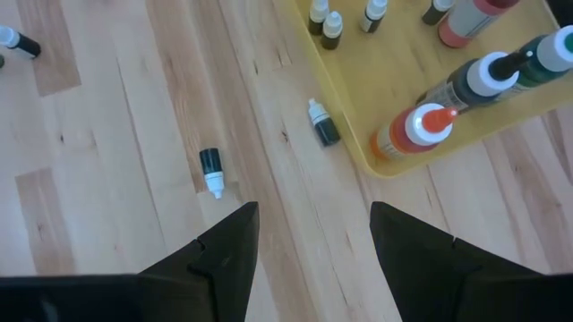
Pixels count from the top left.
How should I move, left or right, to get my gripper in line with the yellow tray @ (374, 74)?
right
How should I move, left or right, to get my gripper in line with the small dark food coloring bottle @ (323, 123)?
right
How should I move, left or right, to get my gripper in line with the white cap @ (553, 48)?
right
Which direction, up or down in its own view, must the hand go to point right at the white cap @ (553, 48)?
up
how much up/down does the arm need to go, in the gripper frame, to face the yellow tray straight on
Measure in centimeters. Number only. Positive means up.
3.6
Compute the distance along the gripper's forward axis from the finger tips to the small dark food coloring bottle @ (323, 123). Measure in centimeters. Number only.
17.6
